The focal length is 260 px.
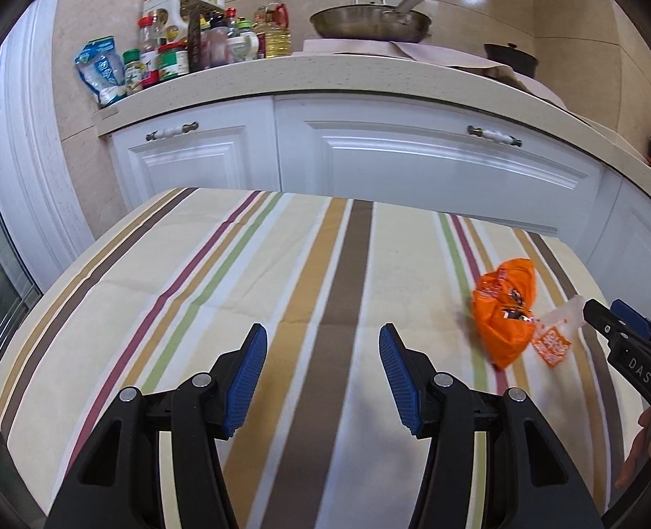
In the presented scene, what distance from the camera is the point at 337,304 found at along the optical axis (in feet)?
0.73

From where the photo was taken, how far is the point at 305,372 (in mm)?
174

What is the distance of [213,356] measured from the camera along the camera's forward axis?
7.13 inches

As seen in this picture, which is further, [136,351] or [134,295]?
[134,295]

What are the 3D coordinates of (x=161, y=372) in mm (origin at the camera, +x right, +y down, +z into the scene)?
(-129, 85, 164)

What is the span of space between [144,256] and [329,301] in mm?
244

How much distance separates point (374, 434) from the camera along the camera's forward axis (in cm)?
13.7

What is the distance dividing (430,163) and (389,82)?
16.7 centimetres

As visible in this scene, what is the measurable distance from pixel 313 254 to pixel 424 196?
0.30m

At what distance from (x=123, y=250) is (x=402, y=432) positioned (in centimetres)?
38.5

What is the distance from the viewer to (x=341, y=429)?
0.14 metres

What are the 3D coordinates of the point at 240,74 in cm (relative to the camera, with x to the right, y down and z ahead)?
(-13.6, -30.4, 32.2)

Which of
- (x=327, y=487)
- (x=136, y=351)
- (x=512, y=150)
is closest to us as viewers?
(x=327, y=487)

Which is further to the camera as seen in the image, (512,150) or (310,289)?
(512,150)

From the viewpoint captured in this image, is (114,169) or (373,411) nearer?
(373,411)

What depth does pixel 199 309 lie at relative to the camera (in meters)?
0.22

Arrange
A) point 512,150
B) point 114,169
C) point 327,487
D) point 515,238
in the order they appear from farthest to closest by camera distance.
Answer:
1. point 114,169
2. point 512,150
3. point 515,238
4. point 327,487

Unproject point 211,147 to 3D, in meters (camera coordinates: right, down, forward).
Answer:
(-0.209, -0.215, 0.415)

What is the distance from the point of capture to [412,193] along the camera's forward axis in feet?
1.52

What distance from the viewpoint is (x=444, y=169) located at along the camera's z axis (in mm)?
425

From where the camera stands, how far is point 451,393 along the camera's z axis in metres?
0.07

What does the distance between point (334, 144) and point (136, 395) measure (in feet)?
1.46

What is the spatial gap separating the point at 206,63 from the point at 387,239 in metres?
0.50
